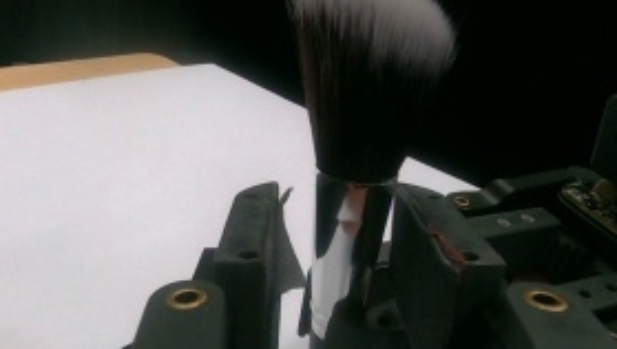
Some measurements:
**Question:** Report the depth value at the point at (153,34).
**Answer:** The depth is 157.1 cm.

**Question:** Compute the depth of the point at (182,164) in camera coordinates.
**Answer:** Its depth is about 38.5 cm.

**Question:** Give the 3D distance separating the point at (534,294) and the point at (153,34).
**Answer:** 166.4 cm

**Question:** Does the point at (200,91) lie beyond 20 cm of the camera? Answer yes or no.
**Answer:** yes

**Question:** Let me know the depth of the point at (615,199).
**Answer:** 16.0 cm.

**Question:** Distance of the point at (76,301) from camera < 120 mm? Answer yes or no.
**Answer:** no

